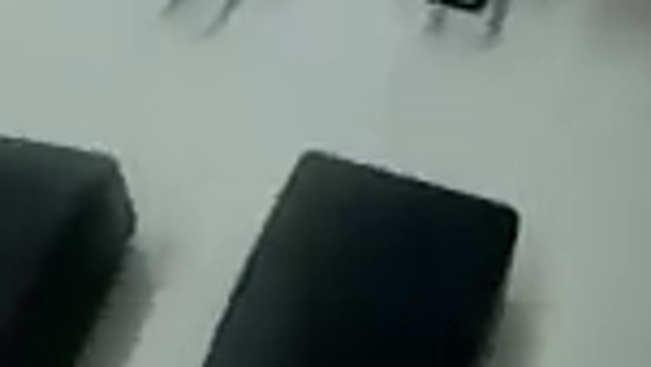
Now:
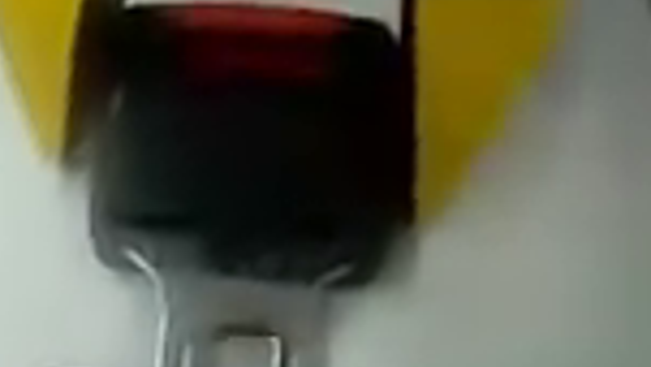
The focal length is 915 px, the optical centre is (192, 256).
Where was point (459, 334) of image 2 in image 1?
[577, 241]
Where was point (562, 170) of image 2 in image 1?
out of view
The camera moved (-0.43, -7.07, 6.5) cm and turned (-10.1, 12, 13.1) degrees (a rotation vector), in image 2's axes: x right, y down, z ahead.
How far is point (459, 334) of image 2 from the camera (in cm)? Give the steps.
Match in image 1: (577, 241)
Lens distortion: too large to triangulate
Depth by eye ≈ 15.2 cm
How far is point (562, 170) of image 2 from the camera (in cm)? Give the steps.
Match in image 1: out of view, so can't triangulate
Depth by eye ≈ 16.7 cm
